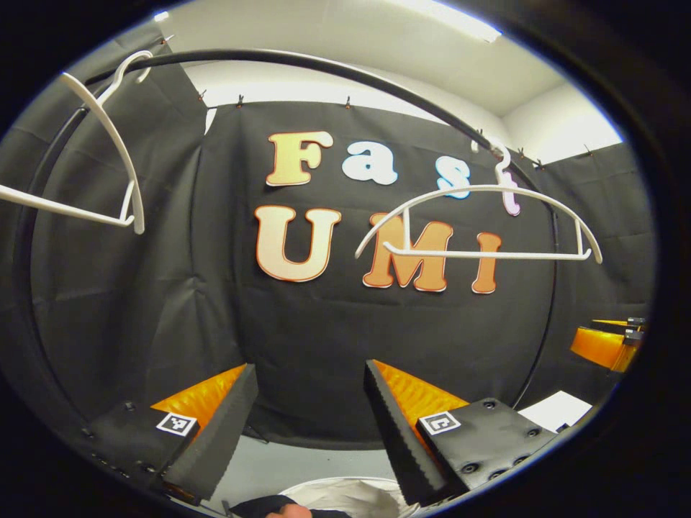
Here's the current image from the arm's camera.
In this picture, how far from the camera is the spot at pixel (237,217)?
89.7 cm
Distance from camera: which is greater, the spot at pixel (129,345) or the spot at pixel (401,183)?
the spot at pixel (401,183)
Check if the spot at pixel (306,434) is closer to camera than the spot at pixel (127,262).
no
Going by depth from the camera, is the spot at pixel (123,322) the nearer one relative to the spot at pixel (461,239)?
yes
